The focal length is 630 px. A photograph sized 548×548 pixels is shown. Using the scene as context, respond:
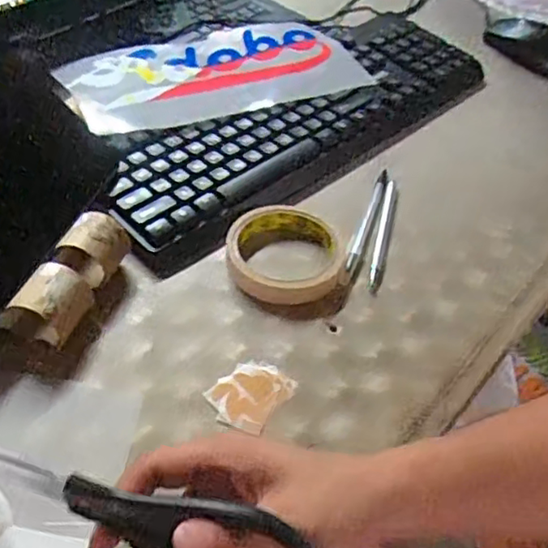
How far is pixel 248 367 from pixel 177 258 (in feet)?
0.38

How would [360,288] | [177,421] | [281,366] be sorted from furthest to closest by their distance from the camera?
[360,288] → [281,366] → [177,421]

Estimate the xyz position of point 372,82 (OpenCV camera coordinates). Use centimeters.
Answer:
(10.0, -19.5, 66.0)

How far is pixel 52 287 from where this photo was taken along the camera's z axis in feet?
1.31

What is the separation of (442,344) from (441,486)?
0.526ft

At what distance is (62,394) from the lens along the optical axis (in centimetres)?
39.1

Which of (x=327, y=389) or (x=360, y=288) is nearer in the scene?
(x=327, y=389)

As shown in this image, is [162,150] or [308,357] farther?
[162,150]

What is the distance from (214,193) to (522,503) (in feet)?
1.05

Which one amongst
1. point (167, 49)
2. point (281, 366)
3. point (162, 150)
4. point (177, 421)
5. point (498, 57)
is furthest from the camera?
point (498, 57)

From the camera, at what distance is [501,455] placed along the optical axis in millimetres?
335

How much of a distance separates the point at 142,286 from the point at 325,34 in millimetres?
404

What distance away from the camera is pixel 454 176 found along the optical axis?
61.8 cm

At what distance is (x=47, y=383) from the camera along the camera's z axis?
0.40 meters

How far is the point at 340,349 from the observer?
45.0 centimetres

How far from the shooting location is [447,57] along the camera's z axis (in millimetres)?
705

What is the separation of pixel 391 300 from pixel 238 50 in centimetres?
33.9

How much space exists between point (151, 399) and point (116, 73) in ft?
1.11

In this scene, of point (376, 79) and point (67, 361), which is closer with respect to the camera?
point (67, 361)

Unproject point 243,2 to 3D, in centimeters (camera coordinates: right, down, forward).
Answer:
(-3.8, -32.7, 77.3)

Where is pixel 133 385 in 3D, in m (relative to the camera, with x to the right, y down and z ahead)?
(-0.094, 0.074, 0.410)

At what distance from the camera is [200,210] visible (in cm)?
50.8

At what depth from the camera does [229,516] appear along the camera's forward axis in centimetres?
24.8
